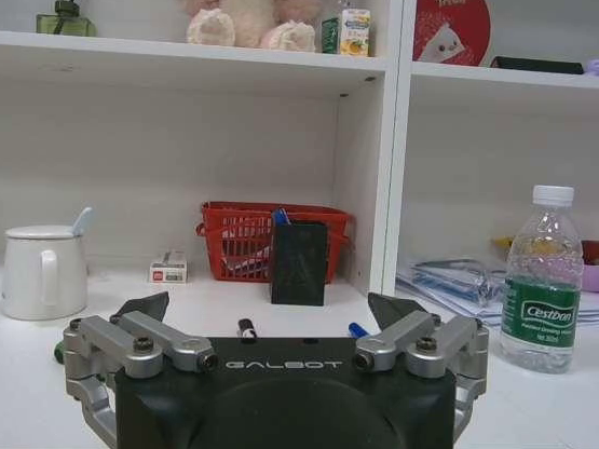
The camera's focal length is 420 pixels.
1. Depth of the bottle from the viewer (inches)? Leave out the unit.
15.1
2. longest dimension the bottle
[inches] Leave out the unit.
6.8
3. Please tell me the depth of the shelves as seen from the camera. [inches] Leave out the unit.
21.5
